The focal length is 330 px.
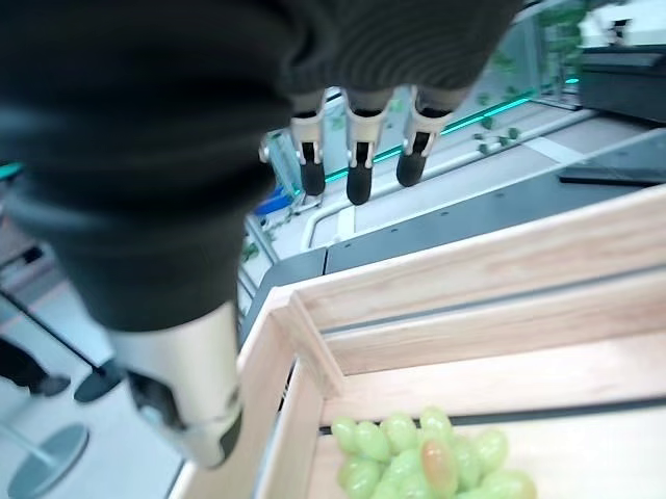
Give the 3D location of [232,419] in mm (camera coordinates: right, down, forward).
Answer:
(-20, 36, 76)

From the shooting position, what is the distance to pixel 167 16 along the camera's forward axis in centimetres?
3.8

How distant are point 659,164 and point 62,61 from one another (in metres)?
0.78

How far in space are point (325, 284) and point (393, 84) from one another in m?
0.21

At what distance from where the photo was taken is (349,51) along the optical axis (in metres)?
0.06

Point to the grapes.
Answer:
[415,467]

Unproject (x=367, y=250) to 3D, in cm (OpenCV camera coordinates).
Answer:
(11.2, -3.3, 72.9)

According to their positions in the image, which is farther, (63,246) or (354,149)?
(354,149)

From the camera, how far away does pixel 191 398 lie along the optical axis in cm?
6.7

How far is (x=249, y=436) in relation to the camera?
0.770ft

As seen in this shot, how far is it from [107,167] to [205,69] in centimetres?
1.9

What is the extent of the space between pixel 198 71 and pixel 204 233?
0.02 m

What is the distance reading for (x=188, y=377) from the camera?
6.5cm

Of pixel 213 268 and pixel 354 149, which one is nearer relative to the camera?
pixel 213 268

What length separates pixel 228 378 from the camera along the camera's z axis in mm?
71

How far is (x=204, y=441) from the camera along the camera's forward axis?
73 millimetres

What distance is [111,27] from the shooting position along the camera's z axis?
1.45 inches

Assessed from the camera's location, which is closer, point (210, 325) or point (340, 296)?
point (210, 325)
